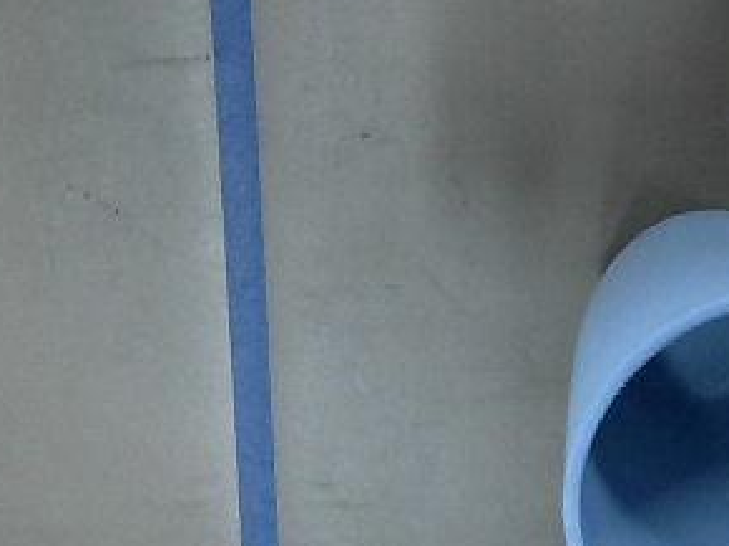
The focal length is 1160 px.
Prompt: How far is it from the point at column 79, row 159 over to the point at column 461, row 403 in inches? Roughly is fine.
Response: Approx. 5 inches.

Prompt: Say the depth of the point at column 461, row 403. (in inches) Roughly is fine.
Response: Approx. 12 inches.

Prompt: Estimate the distance that separates the point at column 463, row 41 and the point at column 524, row 215. (in inches) Roughly is fine.
Response: Approx. 2 inches.

Prompt: Is the point at column 79, row 159 less than 5 inches away from where the picture was taken? (Y/N)
Response: N.

Prompt: From the viewpoint of this shot, is the point at column 529, row 142 under 9 inches away? (Y/N)
Response: N.

